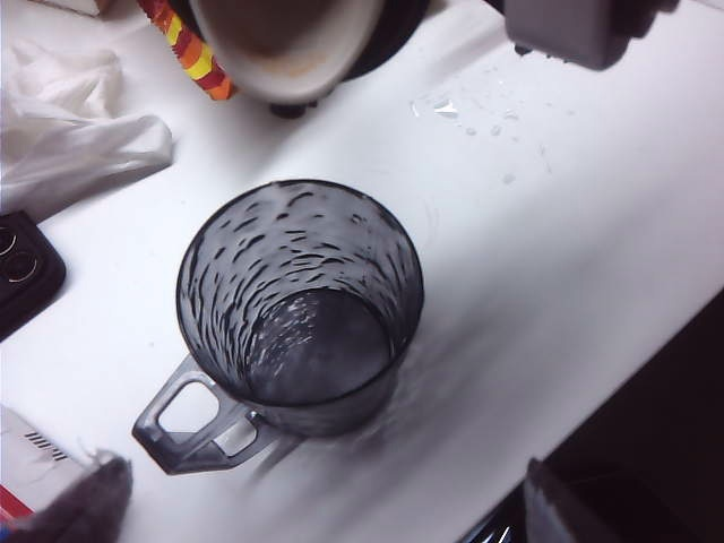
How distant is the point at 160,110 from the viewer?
0.304 meters

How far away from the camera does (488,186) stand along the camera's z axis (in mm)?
291

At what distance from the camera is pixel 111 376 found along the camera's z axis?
0.242 metres

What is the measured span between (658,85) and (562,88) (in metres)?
0.063

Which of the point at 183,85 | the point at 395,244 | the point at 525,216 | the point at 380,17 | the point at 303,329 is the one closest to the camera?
the point at 380,17

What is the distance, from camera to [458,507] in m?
0.224

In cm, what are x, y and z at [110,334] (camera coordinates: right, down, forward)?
(-12.7, 3.0, 25.0)

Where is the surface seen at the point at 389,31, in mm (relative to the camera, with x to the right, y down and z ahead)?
(4, -50, 108)

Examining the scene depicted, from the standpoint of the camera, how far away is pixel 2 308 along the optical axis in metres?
0.243

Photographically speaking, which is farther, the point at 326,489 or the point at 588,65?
the point at 326,489

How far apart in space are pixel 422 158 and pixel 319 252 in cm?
10.9

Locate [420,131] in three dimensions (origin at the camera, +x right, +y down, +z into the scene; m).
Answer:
(0.029, -0.084, 0.305)

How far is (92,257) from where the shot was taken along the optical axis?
0.872 ft

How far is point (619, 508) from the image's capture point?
0.229 metres

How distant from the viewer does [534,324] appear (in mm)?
259

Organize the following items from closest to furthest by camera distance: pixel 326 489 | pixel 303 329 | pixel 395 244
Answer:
pixel 395 244
pixel 326 489
pixel 303 329

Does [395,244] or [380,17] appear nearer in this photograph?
[380,17]

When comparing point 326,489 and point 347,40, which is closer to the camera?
point 347,40

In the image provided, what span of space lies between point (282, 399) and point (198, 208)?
0.380ft

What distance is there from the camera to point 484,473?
0.755 feet

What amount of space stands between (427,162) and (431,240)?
0.166 feet

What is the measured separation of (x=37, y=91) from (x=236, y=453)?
0.223m

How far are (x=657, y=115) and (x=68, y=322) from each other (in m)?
0.351
